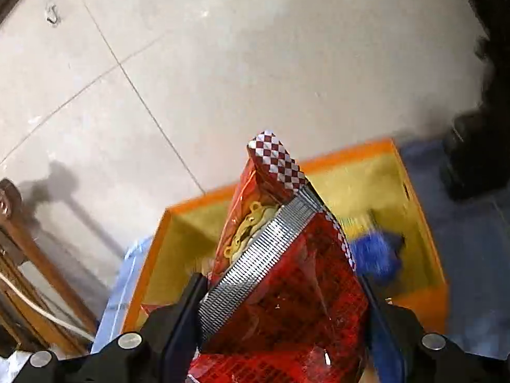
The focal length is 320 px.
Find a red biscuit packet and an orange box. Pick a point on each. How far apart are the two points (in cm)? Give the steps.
Red biscuit packet: at (283, 314), depth ~ 9.5 cm
Orange box: at (367, 177), depth ~ 39.6 cm
Offset in the image plane ~ 12.0 cm
Depth offset = 39.6 - 9.5 = 30.1 cm
Total distance = sqrt(offset in the image plane**2 + depth offset**2) = sqrt(12.0**2 + 30.1**2) = 32.4 cm
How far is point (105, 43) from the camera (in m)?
0.361
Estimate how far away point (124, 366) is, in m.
0.063
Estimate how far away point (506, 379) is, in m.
0.055
